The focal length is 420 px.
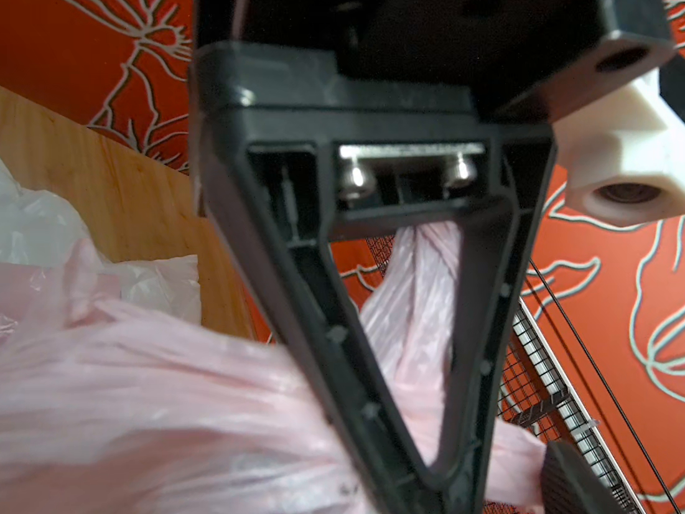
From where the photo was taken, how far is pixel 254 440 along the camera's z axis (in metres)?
0.083

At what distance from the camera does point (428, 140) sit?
0.252ft

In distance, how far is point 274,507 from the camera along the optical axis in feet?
0.268

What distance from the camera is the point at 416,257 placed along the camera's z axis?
10.2cm

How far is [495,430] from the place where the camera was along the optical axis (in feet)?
0.295

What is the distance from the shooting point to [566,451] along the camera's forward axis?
0.280 ft

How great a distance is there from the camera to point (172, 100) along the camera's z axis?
0.735 metres

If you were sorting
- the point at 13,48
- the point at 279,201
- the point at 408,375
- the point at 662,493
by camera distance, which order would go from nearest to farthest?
the point at 279,201 < the point at 408,375 < the point at 662,493 < the point at 13,48

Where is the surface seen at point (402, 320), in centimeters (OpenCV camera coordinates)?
(1.5, 1.4, 10.0)

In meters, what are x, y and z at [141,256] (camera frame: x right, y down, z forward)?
(-0.262, -0.004, 0.623)

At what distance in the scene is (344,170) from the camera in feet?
0.238

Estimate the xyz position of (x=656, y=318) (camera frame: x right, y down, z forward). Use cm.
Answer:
(39.8, 7.4, 47.3)

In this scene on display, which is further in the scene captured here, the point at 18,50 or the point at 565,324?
the point at 18,50

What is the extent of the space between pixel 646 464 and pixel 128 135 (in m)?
0.884

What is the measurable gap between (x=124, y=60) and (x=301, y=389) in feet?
2.308

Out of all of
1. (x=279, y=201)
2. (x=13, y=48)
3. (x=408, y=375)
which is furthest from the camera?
(x=13, y=48)

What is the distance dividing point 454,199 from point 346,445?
0.051 m

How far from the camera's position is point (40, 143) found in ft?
1.904

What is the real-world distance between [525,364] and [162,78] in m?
0.669

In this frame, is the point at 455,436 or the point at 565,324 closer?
the point at 455,436

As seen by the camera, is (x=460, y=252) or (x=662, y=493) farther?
(x=662, y=493)

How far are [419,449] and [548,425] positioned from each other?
515 millimetres

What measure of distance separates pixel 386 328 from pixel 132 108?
74.6cm
